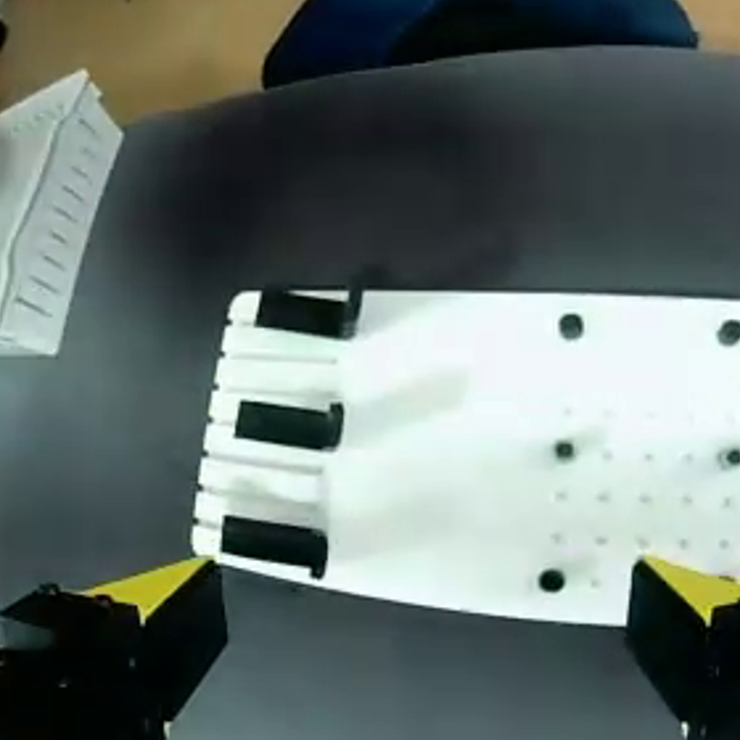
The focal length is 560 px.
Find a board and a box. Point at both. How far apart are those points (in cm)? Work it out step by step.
Board: at (477, 445), depth ≈ 26.8 cm
Box: at (3, 220), depth ≈ 45.0 cm
Gap across the image ≈ 53.2 cm
Depth gap = 45.0 − 26.8 = 18.2 cm
Total distance = √(gap across the image² + depth gap²) = √(53.2² + 18.2²) = 56.2 cm
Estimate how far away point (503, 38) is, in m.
0.71
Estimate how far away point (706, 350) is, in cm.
25.3
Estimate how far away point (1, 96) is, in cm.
211.3
